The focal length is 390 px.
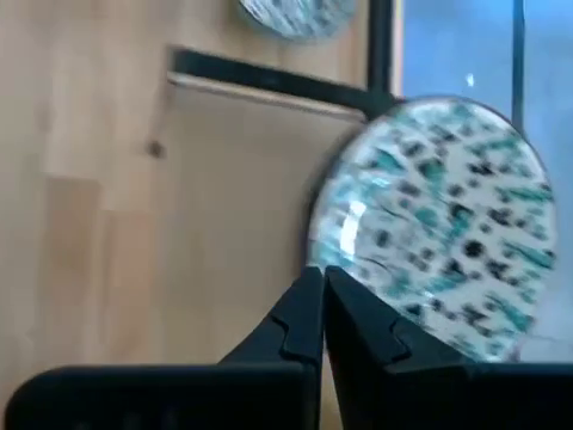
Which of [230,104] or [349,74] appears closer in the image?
[230,104]

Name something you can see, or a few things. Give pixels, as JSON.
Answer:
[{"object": "patterned bowl", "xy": [436, 226]}]

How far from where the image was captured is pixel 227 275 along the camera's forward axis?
335 mm

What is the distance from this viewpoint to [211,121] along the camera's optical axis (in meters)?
0.334

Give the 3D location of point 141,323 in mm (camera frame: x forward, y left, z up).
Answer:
(308, 116, -86)

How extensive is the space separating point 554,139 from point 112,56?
1.823 m

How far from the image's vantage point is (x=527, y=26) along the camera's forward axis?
1.562 metres

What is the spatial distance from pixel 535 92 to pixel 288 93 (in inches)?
64.28

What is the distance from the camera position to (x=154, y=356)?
0.310 m

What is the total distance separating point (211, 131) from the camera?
334mm

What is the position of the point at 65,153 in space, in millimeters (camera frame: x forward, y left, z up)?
(291, 167, 46)

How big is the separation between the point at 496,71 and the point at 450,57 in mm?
227

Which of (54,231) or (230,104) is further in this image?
(230,104)

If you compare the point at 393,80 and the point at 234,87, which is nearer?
the point at 234,87

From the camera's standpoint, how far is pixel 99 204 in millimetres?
299

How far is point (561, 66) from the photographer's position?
163.1 cm

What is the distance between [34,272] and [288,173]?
0.218 metres

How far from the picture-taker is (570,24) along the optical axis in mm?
1655
